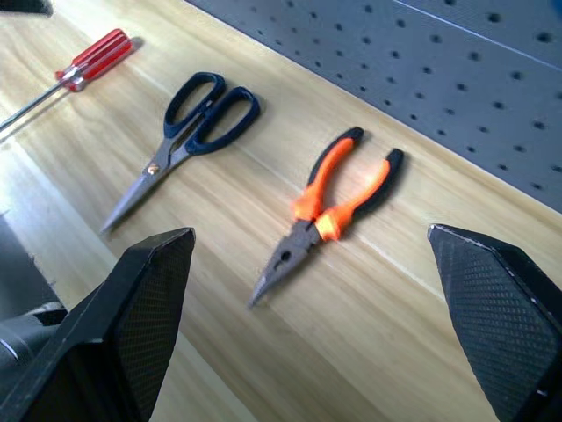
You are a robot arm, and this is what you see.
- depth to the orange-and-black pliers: 250 millimeters
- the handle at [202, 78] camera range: 330 millimeters
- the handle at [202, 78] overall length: 74 millimeters
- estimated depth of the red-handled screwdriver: 365 millimeters
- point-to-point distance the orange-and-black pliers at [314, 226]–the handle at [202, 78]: 187 millimeters
